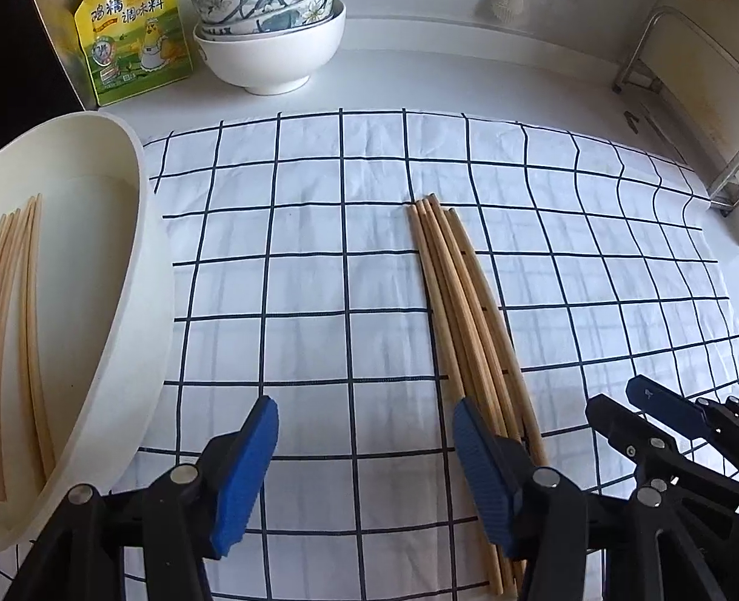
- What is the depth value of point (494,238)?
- 235 mm
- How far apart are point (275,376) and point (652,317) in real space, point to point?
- 260 mm
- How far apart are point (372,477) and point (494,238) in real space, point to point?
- 166 mm
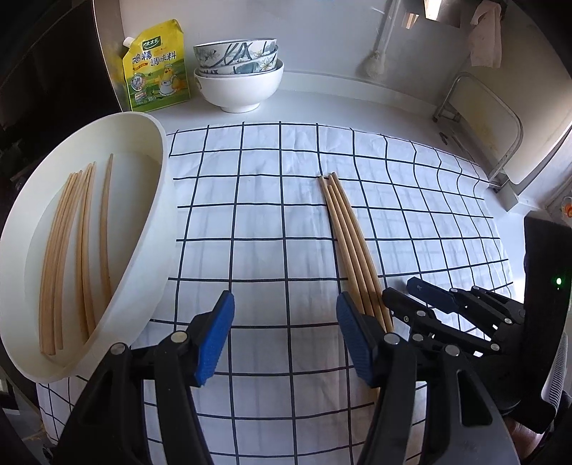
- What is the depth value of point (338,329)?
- 165 mm
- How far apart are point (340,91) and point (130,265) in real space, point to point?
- 441 mm
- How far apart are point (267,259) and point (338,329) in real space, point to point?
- 85 mm
